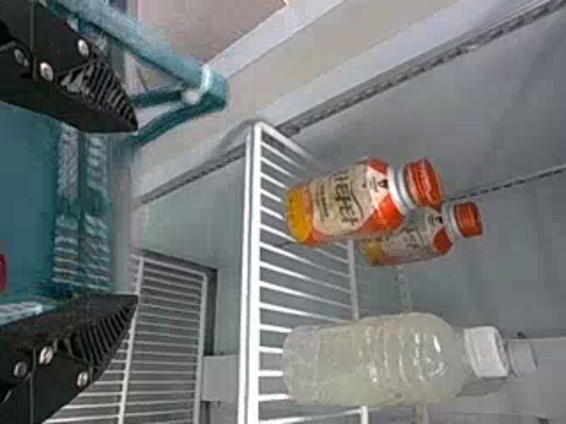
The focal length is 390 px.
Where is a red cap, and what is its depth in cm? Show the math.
Pixel: (425, 181)
Endpoints: (418, 162), (431, 204)
Size in pixels = √((431 - 418)² + (204 - 162)²) = 44 px
Physical size ≈ 3.5 cm
Depth = focal length × physical size / size in pixels = 390 × 3.5 / 44 = 31.0 cm
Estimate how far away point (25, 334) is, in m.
0.12
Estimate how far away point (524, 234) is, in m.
0.49
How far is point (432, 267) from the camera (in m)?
0.56
